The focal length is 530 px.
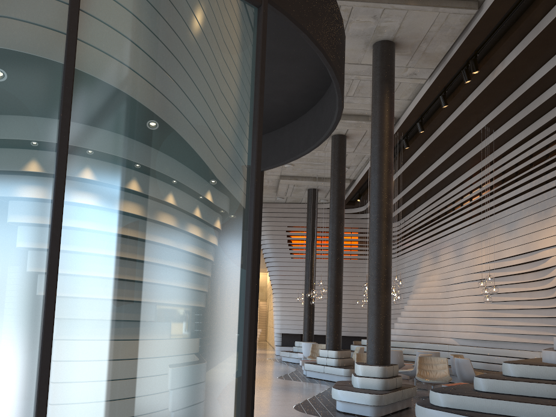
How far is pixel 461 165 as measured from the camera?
1350cm

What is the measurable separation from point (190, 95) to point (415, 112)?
10717mm

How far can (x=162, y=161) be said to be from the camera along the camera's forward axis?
5.22 ft

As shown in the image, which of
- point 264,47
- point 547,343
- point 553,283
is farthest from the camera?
point 547,343

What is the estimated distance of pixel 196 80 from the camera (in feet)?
5.60

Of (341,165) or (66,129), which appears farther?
(341,165)

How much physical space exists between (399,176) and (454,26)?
757 cm

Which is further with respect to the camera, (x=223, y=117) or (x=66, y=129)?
(x=223, y=117)

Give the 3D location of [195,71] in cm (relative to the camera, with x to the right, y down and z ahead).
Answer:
(-26, -42, 171)

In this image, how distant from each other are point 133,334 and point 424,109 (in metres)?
11.0

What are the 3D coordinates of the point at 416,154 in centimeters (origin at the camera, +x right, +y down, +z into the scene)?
(364, -142, 1421)

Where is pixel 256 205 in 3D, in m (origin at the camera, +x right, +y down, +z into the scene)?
(-0.07, -0.01, 1.78)

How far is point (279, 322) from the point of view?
21.1 meters

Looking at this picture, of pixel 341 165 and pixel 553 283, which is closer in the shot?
pixel 553 283

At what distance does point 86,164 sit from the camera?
147 centimetres

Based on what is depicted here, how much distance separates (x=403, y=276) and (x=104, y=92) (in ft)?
59.4

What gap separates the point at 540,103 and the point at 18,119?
10163 mm

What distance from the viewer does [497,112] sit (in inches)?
427

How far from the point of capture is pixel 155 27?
1.65 m

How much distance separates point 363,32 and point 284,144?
568 cm

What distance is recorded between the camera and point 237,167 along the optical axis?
1769mm

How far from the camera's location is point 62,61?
1.50 m

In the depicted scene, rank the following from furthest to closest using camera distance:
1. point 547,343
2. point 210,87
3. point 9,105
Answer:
point 547,343 > point 210,87 > point 9,105
